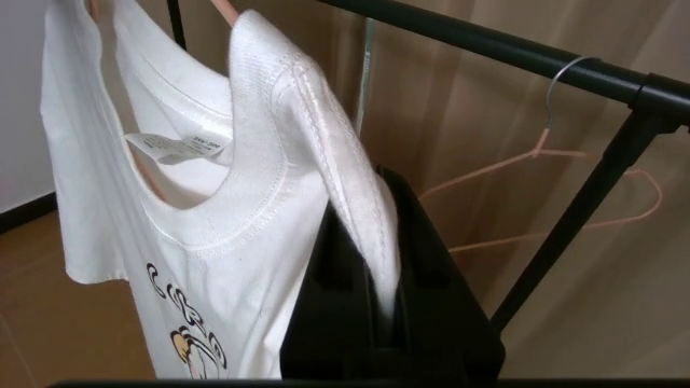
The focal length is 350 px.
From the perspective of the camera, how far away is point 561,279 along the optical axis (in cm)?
62.7

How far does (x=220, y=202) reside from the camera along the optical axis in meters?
0.172

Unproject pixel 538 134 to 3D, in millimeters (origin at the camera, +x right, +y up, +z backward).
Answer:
(294, 89, -521)

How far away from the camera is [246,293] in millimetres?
181

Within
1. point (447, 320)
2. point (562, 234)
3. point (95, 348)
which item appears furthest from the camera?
point (95, 348)

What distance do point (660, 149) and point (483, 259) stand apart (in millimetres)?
362

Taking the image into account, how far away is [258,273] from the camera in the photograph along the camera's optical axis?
0.170 m

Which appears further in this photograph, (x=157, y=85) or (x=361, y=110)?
(x=361, y=110)

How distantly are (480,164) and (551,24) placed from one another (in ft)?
0.793

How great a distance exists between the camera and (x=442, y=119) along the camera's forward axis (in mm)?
614

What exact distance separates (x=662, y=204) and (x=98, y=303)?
156.9 cm

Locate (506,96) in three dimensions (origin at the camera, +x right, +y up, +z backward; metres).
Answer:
(0.247, 0.147, -0.527)

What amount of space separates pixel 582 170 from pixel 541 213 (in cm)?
10.5

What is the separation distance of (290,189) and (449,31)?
0.255m

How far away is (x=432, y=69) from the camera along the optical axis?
0.585 meters

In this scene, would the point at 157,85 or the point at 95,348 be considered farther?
the point at 95,348

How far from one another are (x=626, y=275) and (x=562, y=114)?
283 mm

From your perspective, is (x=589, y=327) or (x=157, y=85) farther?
(x=589, y=327)

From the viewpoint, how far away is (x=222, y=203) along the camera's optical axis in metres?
0.171

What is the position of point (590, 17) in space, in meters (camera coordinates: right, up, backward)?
(0.293, 0.208, -0.409)

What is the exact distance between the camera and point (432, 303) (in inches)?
3.13

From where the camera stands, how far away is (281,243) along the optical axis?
15.4 centimetres

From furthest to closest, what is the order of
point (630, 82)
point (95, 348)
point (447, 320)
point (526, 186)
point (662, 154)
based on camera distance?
point (95, 348)
point (526, 186)
point (662, 154)
point (630, 82)
point (447, 320)
